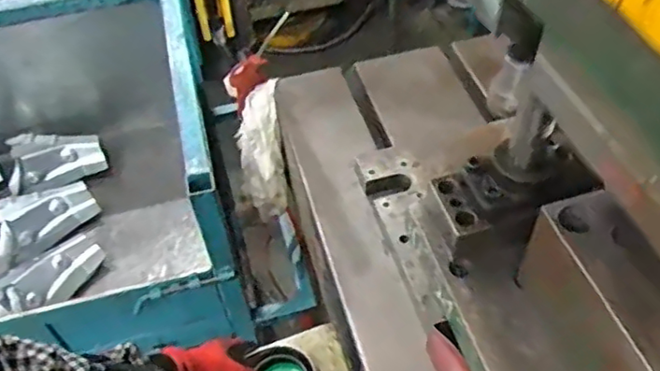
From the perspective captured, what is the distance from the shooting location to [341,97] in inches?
35.59

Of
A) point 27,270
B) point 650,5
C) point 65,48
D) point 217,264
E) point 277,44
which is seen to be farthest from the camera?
point 277,44

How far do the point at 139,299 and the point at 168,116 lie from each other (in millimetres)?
603

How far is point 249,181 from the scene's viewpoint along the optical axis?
0.997 meters

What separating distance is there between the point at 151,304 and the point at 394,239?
512mm

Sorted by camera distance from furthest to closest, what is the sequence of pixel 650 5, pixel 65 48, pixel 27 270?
1. pixel 65 48
2. pixel 27 270
3. pixel 650 5

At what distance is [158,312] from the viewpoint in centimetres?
105.4

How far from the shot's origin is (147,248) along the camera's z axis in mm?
1295

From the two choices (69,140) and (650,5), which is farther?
(69,140)

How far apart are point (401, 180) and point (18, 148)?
0.982 meters

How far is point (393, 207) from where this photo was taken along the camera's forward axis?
758 mm

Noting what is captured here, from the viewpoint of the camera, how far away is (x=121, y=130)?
148.2 cm

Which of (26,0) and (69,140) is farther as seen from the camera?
(69,140)

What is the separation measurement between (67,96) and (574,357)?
1.255m

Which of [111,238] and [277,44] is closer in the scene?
[111,238]

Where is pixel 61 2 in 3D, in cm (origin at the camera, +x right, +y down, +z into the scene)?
(-53.6, -36.5, 121.6)

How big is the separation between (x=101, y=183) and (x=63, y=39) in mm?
318

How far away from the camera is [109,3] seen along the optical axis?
1.259 metres

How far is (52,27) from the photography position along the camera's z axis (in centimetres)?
126.1

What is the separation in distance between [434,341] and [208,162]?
1.569 ft

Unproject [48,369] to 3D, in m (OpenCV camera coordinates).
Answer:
(-0.208, 0.136, 0.449)

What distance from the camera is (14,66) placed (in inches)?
51.52

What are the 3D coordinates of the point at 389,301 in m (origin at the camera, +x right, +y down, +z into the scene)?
(0.071, 0.139, 0.728)
